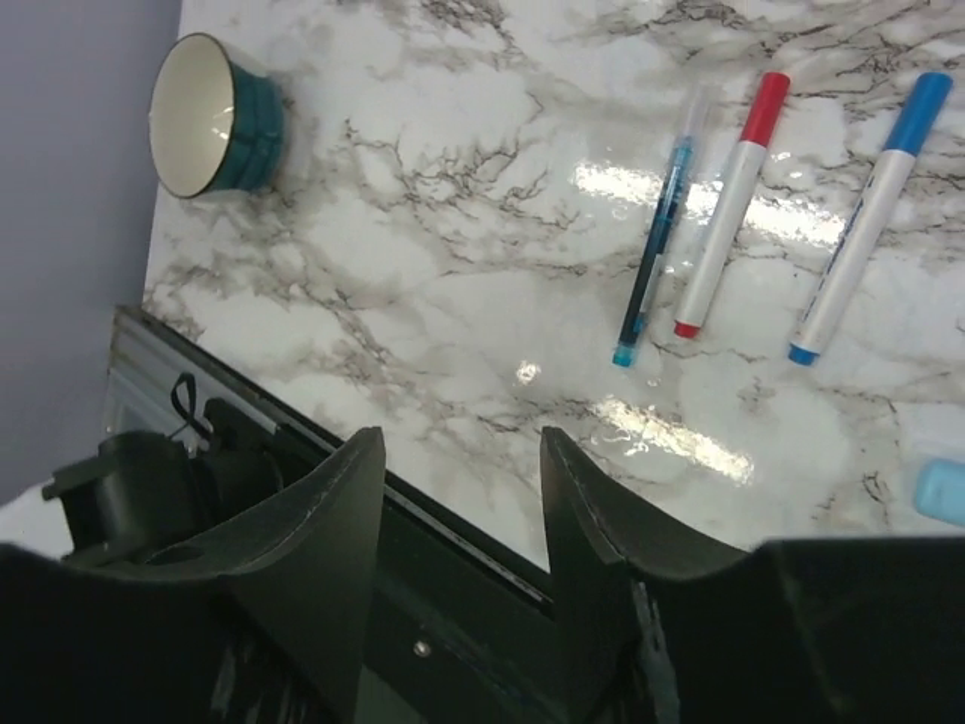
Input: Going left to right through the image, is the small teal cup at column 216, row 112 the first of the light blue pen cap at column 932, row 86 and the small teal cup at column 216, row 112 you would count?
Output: yes
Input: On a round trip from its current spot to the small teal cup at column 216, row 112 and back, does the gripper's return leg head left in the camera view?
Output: no
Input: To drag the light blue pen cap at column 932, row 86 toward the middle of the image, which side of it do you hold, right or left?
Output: left
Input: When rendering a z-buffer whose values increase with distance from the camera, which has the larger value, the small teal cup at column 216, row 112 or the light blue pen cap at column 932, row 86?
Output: the small teal cup
